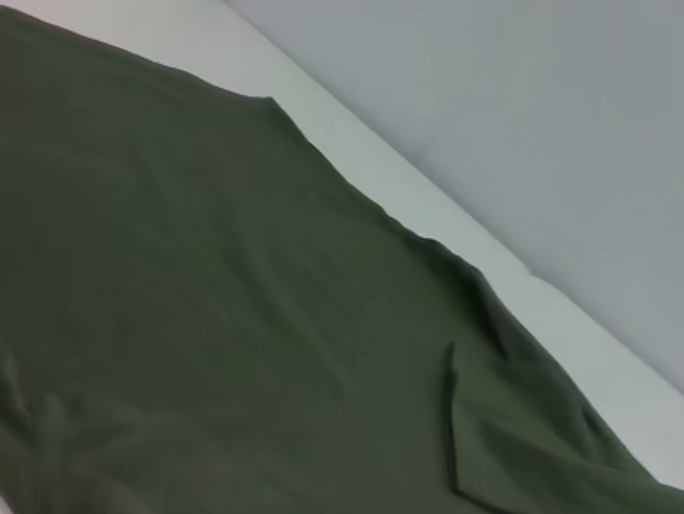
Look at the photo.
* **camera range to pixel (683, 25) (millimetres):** 967
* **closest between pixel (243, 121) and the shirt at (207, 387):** shirt at (207, 387)
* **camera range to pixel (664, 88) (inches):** 38
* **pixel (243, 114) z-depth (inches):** 33
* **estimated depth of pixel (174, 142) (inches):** 27
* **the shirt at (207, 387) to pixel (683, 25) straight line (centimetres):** 71
